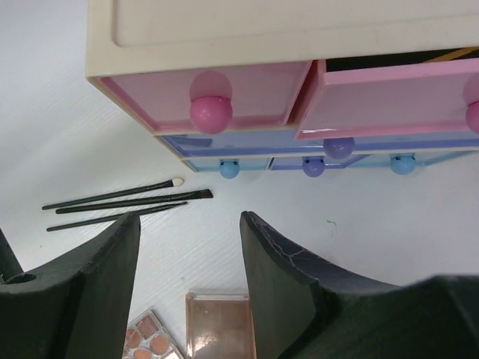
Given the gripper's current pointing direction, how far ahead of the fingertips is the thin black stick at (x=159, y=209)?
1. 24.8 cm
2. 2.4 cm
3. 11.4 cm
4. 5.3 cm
3
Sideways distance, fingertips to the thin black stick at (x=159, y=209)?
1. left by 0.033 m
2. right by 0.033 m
1
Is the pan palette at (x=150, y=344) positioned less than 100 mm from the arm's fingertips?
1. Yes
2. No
2
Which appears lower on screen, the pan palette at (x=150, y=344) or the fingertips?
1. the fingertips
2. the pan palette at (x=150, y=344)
2
